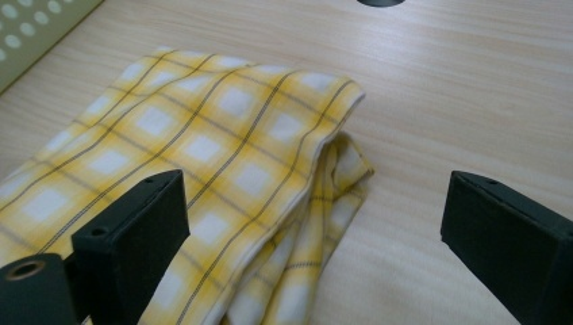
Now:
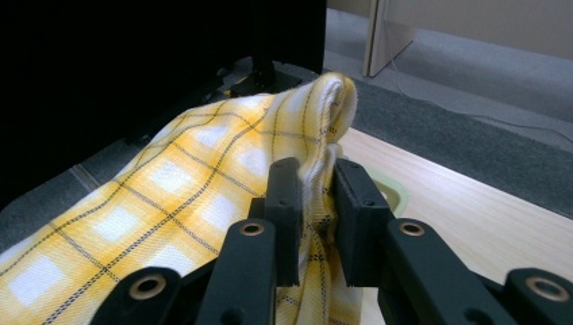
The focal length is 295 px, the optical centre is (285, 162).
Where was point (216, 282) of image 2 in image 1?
on the gripper
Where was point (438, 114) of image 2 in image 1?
out of view
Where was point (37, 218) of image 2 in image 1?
out of view
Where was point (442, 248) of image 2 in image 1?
on the gripper
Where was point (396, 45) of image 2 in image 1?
out of view
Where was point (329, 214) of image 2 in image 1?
moved
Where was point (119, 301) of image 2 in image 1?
on the gripper
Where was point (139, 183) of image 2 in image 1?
moved
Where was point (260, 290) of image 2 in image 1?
on the gripper
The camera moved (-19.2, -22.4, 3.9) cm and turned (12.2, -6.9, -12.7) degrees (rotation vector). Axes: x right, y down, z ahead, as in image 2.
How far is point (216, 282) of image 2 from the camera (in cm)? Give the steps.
Same point in image 1: it moves with the camera, so can't triangulate
Depth ≈ 5.3 cm
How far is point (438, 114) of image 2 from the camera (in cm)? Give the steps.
Same point in image 1: out of view, so can't triangulate
Depth ≈ 146.3 cm
